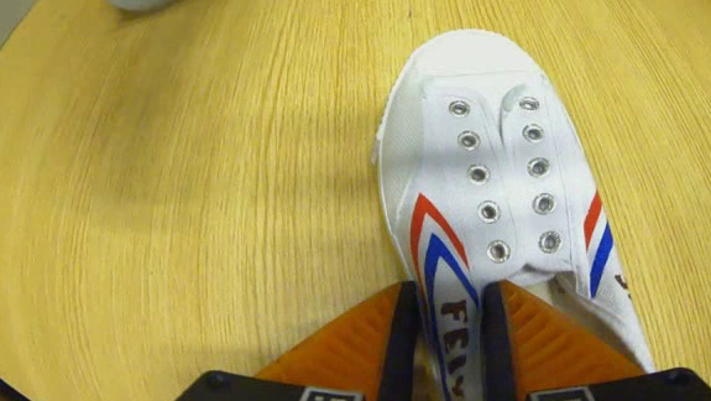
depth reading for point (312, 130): 223 millimetres.
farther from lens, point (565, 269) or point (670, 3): Point (670, 3).
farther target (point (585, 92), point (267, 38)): Point (267, 38).
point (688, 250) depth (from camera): 168 millimetres.
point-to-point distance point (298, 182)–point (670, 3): 363 millimetres.
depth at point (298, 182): 214 millimetres.
